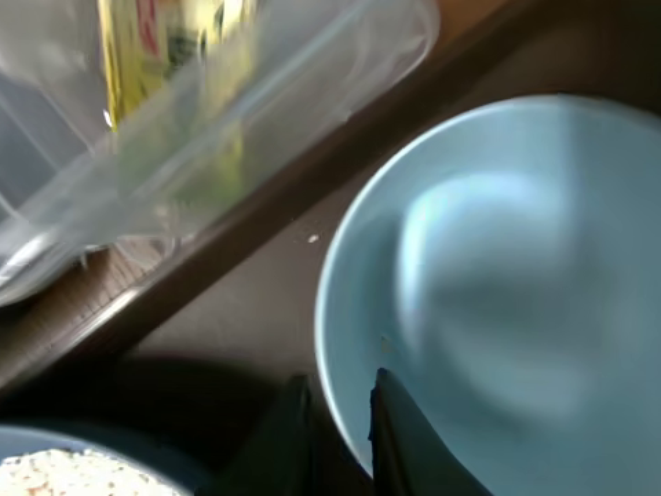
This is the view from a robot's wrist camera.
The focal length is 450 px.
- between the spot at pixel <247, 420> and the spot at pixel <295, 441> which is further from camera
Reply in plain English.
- Measured from the camera, the farther of the spot at pixel <247, 420> and the spot at pixel <295, 441> is the spot at pixel <247, 420>.
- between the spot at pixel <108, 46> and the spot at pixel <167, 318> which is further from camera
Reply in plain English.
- Measured from the camera, the farther of the spot at pixel <108, 46> and the spot at pixel <167, 318> is the spot at pixel <167, 318>.
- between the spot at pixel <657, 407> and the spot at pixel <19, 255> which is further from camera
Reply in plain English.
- Measured from the camera, the farther of the spot at pixel <657, 407> and the spot at pixel <19, 255> is the spot at pixel <19, 255>.
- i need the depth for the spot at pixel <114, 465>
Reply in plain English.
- Relative to the camera, the spot at pixel <114, 465> sits at a depth of 162 millimeters.
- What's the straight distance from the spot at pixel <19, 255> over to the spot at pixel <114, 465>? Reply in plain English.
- As the crow flies, the spot at pixel <19, 255> to the spot at pixel <114, 465> is 83 millimeters.
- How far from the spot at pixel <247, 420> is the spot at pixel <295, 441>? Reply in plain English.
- The distance from the spot at pixel <295, 441> to the spot at pixel <247, 420> is 111 millimeters.
